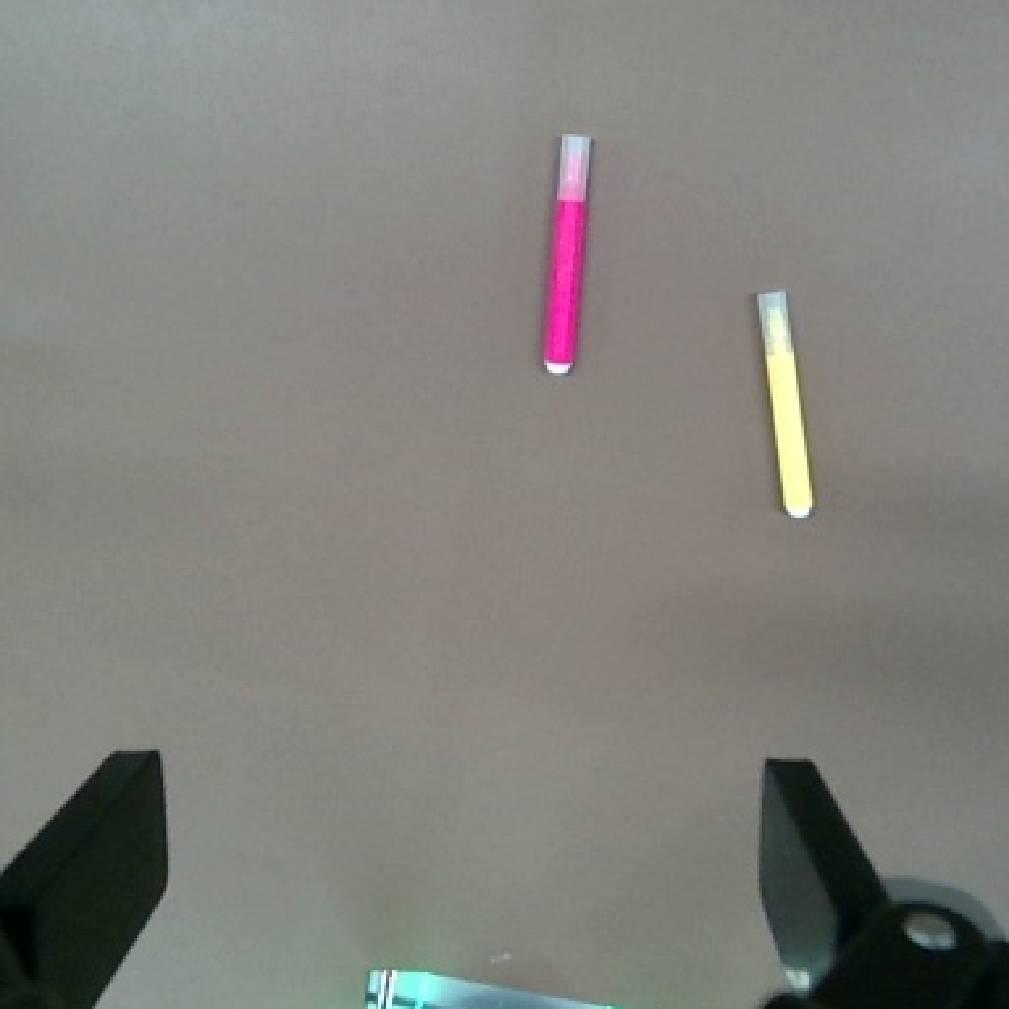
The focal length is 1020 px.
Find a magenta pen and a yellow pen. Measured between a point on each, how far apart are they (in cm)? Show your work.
Magenta pen: at (566, 250), depth ~ 57.0 cm
Yellow pen: at (786, 405), depth ~ 58.0 cm
Difference across the image ~ 15.3 cm
Depth difference = 58.0 - 57.0 = 1.0 cm
Total distance = sqrt(difference across the image**2 + depth difference**2) = sqrt(15.3**2 + 1.0**2) = 15.3 cm
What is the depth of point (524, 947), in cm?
67.8
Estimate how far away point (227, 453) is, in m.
0.618
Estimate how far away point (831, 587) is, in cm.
61.2
